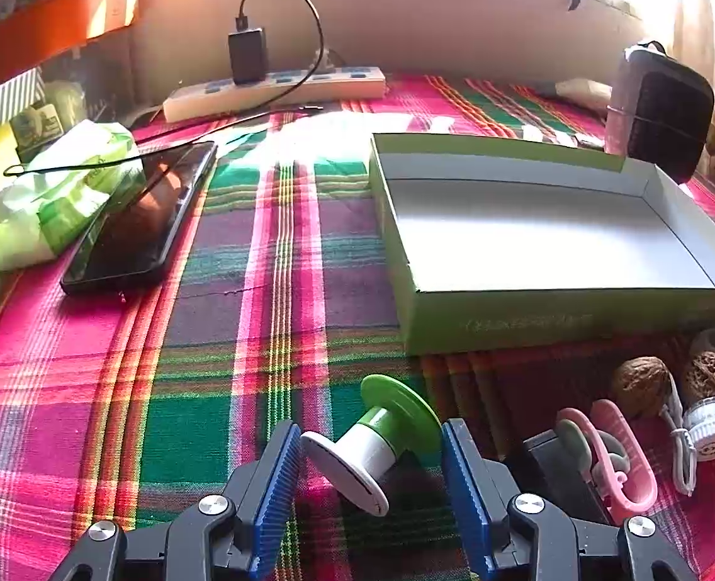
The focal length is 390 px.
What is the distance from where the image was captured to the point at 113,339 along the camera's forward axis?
15.9 cm

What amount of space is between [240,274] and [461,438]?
134 mm

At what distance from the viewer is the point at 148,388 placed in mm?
141

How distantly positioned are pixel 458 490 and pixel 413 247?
13.5cm

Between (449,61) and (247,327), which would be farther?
(449,61)

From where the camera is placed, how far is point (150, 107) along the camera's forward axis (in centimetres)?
45.8

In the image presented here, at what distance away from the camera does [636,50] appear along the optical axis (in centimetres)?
23.2

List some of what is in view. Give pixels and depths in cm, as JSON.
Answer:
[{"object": "green spool", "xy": [377, 439], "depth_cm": 9.9}]

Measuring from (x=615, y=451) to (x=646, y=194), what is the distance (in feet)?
0.84

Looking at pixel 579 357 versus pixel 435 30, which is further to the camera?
pixel 435 30

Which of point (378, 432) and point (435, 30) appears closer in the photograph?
point (378, 432)

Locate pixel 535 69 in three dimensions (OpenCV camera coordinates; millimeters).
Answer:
(285, -374, 517)

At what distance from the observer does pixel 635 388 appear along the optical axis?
4.42 inches

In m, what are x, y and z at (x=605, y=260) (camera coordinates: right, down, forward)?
(0.147, -0.021, 0.197)

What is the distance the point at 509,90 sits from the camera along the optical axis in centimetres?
48.2

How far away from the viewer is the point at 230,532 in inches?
2.64

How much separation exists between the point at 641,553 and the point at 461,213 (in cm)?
20.1

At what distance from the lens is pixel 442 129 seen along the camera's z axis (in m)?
0.32
